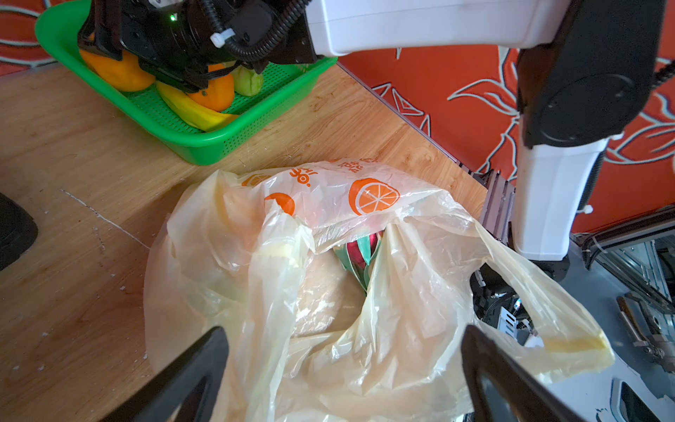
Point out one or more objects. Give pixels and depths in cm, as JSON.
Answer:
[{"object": "dragon fruit", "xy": [359, 251], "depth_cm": 32.4}, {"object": "green fruit", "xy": [248, 78], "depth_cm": 41.8}]

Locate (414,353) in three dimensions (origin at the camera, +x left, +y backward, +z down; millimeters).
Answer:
(-78, -260, 155)

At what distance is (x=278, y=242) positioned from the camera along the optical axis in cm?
18.8

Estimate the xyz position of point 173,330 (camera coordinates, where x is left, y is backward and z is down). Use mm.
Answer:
(145, -202, 102)

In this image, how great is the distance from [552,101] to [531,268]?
153 mm

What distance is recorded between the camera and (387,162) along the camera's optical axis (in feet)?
1.68

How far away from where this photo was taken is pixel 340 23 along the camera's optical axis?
0.19 meters

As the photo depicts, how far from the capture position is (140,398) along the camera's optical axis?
0.06 metres

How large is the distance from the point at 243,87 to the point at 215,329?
1.423 feet

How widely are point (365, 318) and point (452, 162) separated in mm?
451

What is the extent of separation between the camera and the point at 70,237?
27.3cm

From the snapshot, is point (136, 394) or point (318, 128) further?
point (318, 128)

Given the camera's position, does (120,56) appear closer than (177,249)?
No

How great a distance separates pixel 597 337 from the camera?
0.662 ft

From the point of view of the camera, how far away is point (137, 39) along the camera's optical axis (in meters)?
0.24

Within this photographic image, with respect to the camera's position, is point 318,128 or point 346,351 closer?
point 346,351

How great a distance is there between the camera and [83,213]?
0.944 feet

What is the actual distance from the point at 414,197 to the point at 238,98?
0.38 m
